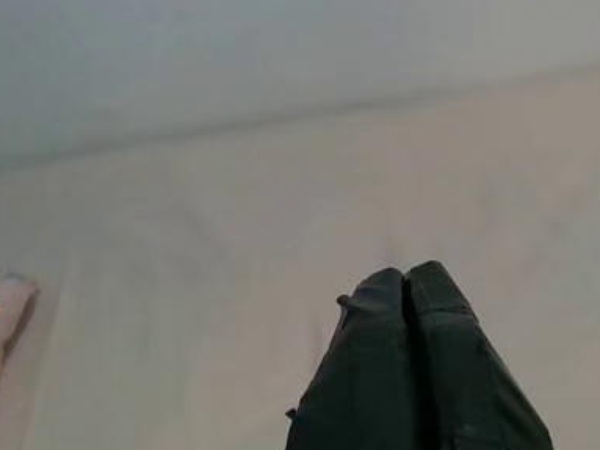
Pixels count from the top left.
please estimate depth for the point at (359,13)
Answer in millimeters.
850 mm.

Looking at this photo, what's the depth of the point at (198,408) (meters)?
0.540 m.

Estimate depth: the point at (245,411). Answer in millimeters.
527 mm.

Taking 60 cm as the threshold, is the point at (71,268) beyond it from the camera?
Yes.

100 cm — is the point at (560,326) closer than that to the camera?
Yes.

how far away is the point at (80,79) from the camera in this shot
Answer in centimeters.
89.0 cm.

